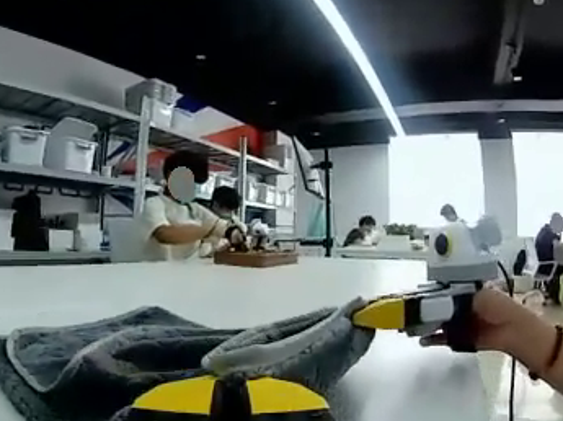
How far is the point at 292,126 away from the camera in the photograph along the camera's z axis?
591.4 centimetres

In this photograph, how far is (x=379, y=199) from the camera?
19.328 feet

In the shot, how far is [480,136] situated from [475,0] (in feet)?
10.767

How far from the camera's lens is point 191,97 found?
4.213 m

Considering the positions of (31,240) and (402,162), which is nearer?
(31,240)

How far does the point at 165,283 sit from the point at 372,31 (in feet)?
11.168

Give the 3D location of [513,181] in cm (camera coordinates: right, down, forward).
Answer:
(401.6, -51.4, 492.9)

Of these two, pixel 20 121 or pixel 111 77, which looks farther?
pixel 111 77

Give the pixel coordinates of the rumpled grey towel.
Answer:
(123, 363)

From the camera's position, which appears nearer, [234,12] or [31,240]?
[31,240]

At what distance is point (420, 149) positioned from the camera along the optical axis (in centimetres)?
568.3

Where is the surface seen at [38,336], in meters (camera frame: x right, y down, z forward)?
(-0.235, 0.126, 0.261)

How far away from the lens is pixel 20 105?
6.430 ft

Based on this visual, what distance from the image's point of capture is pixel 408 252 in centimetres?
300.3

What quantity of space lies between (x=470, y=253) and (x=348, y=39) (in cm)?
288.6

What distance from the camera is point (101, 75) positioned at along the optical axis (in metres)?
2.917

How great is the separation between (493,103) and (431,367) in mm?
5630

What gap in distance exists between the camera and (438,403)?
0.775 feet
